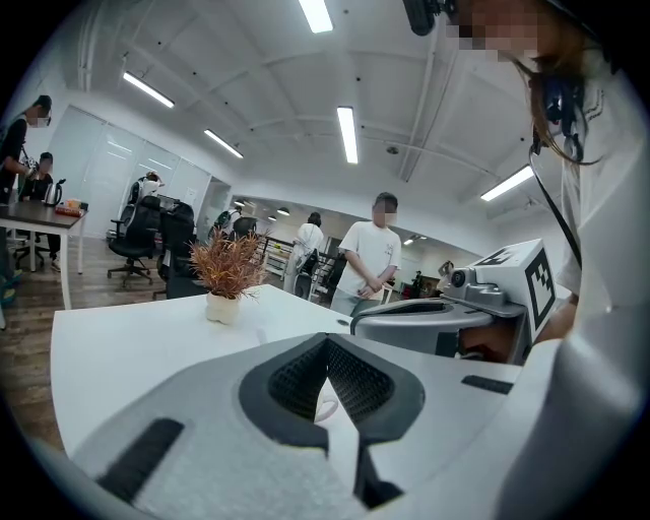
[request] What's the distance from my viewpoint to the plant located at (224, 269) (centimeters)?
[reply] About 31.6 cm.
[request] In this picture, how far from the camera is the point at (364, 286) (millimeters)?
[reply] About 1140 mm.
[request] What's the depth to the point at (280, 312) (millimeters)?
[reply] About 586 mm.
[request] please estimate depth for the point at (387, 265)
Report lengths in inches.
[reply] About 46.9 in.
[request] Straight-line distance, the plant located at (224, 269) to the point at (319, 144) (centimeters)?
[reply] About 430.9 cm.
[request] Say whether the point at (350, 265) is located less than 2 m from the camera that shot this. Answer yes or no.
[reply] Yes.
